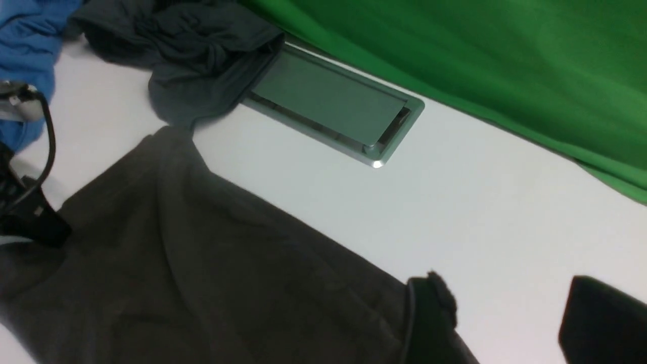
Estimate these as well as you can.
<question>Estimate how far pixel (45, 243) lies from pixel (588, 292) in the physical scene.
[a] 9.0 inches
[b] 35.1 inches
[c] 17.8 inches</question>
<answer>[c] 17.8 inches</answer>
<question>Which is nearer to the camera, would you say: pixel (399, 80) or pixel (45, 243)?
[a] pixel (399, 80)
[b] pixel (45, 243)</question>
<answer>[b] pixel (45, 243)</answer>
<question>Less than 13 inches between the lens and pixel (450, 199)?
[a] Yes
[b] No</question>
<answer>[b] No</answer>
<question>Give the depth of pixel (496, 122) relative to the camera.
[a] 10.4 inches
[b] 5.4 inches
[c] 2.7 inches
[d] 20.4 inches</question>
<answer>[d] 20.4 inches</answer>
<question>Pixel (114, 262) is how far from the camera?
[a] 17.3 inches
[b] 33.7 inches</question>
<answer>[a] 17.3 inches</answer>
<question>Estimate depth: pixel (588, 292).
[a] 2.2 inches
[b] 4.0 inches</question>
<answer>[b] 4.0 inches</answer>
